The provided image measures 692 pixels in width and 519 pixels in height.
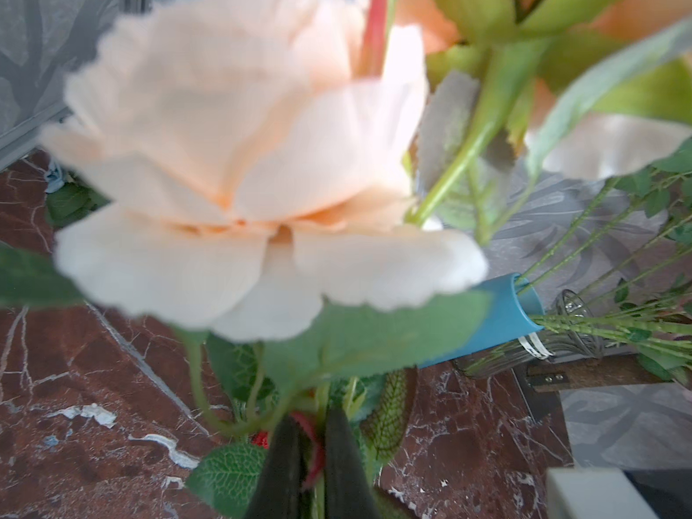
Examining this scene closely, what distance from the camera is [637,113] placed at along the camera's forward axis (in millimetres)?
73

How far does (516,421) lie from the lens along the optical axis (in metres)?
0.656

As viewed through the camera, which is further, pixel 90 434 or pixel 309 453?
pixel 90 434

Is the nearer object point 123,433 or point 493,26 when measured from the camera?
point 493,26

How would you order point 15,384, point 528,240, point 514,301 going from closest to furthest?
point 15,384, point 514,301, point 528,240

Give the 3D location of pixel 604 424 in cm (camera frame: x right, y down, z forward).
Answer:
(60.9, 36.7, 77.8)

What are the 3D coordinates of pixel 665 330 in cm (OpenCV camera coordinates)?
(26.3, 5.5, 27.6)

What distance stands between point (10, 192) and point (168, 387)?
269 mm

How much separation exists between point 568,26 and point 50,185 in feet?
1.431

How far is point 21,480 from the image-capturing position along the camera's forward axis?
8.76 inches

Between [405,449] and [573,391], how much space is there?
63.9cm

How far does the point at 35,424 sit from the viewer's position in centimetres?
23.9

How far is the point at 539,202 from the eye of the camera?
59.2 centimetres

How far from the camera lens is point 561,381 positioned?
0.691m

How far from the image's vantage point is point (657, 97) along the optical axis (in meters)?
0.071

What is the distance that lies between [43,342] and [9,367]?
29mm

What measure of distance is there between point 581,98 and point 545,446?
819mm

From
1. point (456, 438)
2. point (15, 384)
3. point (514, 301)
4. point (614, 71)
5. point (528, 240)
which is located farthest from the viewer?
point (528, 240)

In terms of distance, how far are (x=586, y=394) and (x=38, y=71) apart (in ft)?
4.127

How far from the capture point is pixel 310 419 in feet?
0.275

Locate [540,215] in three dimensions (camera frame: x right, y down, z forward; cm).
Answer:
(36.8, -8.0, 61.0)

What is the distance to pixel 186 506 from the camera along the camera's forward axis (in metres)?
0.282

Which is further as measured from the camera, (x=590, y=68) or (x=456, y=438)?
(x=456, y=438)
